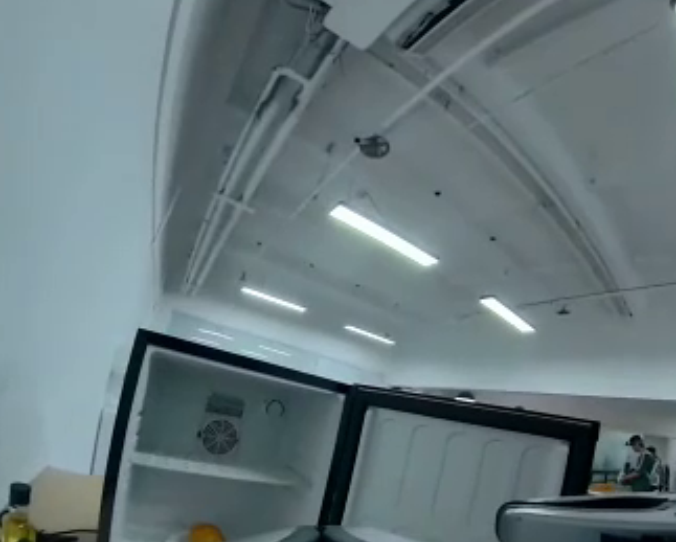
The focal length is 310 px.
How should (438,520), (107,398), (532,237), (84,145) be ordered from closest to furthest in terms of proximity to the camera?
(438,520)
(84,145)
(107,398)
(532,237)

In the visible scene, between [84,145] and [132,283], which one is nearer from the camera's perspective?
[84,145]

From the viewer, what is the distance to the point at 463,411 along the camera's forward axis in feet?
1.422

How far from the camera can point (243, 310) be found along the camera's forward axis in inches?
195.68

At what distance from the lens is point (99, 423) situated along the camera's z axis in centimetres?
150.9

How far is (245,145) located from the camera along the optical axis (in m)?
2.037

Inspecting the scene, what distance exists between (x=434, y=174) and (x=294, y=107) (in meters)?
1.568

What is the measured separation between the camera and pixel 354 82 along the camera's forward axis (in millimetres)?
2351

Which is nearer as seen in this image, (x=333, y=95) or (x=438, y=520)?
(x=438, y=520)

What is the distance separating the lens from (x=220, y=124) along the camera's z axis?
2523mm

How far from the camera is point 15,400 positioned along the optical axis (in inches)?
18.17

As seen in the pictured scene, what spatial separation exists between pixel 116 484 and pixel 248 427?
1.073 ft

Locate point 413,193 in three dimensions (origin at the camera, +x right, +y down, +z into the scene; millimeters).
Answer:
(725, -766, 3175)

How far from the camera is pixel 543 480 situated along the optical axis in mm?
342

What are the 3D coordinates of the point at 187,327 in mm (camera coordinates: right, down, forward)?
(-2309, 777, 4488)

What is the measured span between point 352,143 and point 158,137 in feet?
6.195

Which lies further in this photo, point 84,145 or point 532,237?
point 532,237

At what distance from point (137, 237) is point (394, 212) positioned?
2.548m

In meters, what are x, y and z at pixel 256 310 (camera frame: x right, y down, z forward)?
(-1.327, 0.614, 5.047)

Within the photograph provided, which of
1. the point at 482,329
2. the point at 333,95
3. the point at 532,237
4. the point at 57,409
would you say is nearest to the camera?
the point at 57,409

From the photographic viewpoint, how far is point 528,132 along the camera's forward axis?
86.71 inches

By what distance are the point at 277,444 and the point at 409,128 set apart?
260.6cm

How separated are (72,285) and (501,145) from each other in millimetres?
2788
